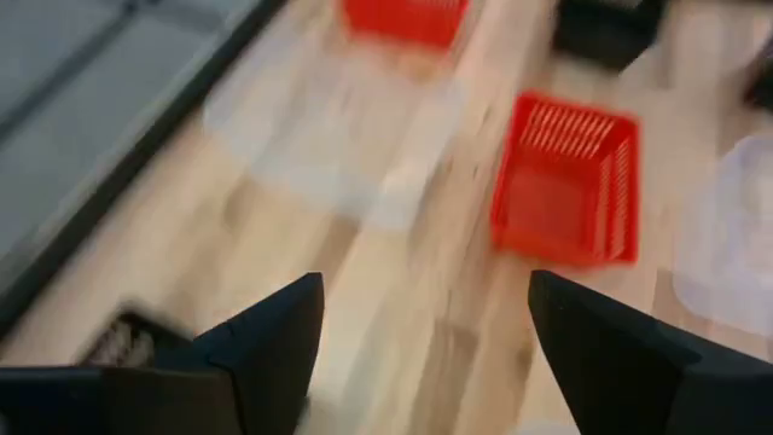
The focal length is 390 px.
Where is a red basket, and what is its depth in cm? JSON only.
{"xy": [564, 209], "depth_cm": 37.8}
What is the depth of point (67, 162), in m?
1.452
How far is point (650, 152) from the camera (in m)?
0.411
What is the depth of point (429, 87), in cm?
44.9
